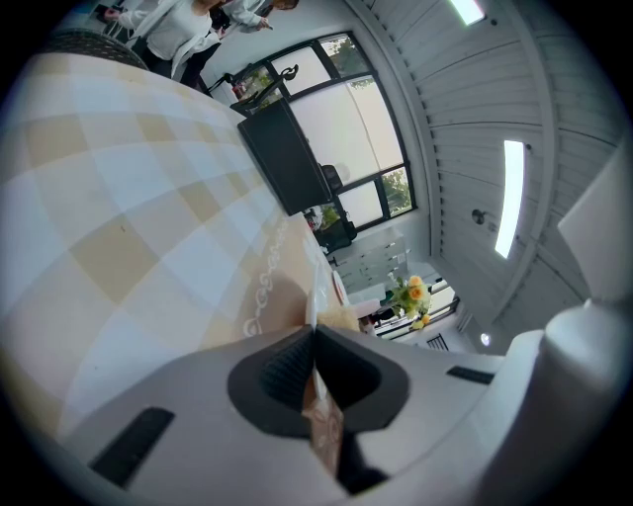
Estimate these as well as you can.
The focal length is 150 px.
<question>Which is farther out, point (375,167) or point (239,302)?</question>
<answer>point (375,167)</answer>
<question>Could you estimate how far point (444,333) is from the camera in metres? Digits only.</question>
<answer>2.80</answer>
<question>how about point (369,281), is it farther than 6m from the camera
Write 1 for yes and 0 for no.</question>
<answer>0</answer>
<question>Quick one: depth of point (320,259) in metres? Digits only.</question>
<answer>0.45</answer>
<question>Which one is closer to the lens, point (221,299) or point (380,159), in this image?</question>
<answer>point (221,299)</answer>
